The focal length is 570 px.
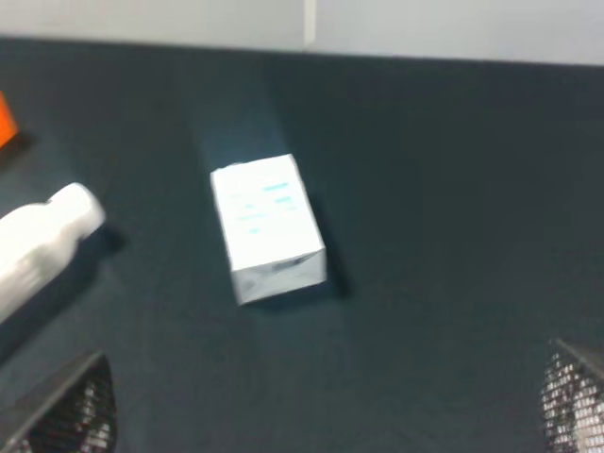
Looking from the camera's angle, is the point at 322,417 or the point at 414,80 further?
the point at 414,80

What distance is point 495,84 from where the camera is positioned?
61.1cm

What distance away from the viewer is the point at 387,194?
50.4 cm

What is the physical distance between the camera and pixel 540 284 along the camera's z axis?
1.442 feet

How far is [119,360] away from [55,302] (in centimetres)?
7.4

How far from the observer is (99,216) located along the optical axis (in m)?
0.462

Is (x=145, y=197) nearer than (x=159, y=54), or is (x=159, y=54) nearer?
(x=145, y=197)

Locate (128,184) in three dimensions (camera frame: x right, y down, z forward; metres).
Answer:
(-0.155, -0.038, 0.512)

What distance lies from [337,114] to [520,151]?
0.583 feet

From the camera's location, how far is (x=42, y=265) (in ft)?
1.374

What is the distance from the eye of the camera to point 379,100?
0.592 m

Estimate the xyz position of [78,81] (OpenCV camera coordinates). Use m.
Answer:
(-0.238, -0.154, 0.614)

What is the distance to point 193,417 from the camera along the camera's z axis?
1.223 ft

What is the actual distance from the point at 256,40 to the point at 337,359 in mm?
406

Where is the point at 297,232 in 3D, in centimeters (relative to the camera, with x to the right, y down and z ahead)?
(-0.4, 0.4, 41.3)

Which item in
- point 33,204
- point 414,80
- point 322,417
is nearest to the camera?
point 322,417

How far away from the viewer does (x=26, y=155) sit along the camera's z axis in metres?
0.538

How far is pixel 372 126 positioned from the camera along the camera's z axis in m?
0.565

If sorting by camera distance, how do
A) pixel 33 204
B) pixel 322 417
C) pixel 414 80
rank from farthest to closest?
pixel 414 80
pixel 33 204
pixel 322 417

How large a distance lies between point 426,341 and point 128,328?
21.3cm

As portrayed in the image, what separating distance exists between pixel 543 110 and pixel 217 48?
1.167ft

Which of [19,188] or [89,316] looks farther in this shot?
[19,188]

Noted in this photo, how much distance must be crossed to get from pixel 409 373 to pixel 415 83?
33.8 centimetres
